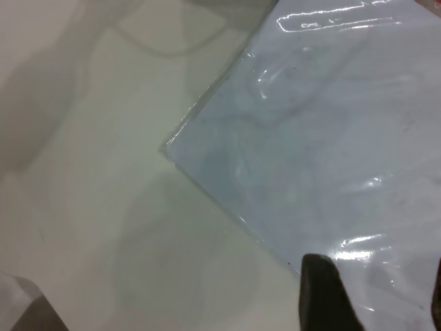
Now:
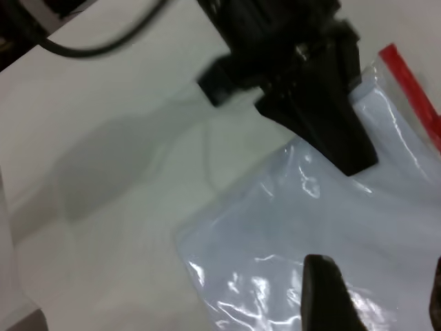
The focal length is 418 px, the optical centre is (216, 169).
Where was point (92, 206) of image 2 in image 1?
[44, 161]
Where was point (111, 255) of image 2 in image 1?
[82, 198]
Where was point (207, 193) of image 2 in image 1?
[157, 103]
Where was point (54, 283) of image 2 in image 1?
[33, 247]
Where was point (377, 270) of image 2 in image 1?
[342, 105]
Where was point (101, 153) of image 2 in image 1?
[33, 107]
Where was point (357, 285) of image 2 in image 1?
[328, 125]
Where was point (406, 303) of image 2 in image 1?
[377, 121]
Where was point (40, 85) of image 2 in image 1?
out of view
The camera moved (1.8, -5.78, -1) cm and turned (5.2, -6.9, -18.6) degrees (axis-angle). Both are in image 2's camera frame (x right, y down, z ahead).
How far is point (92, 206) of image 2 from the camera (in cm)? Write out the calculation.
In image 1: (44, 161)
Lens distortion: small
With the camera's turn undone = (44, 161) rotated by (-5.2, 6.9, 18.6) degrees = (105, 154)
Parallax in y = 154 − 206 = -52 px
Pixels from centre = 154 − 169 = -15 px
Depth = (focal length × move down − pixels from centre × move ahead) ÷ parallax = (418 × (-5.78) − (-15) × (-1)) ÷ (-52) = (-2416.04 − 15) ÷ (-52) = -2431.04 ÷ (-52) = 46.8 cm
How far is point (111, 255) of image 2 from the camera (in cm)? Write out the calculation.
In image 1: (82, 198)
Lens distortion: small
With the camera's turn undone = (82, 198) rotated by (-5.2, 6.9, 18.6) degrees = (126, 199)
Parallax in y = 199 − 255 = -56 px
Pixels from centre = 199 − 169 = 30 px
Depth = (focal length × move down − pixels from centre × move ahead) ÷ parallax = (418 × (-5.78) − 30 × (-1)) ÷ (-56) = (-2416.04 − (-30)) ÷ (-56) = -2386.04 ÷ (-56) = 42.6 cm
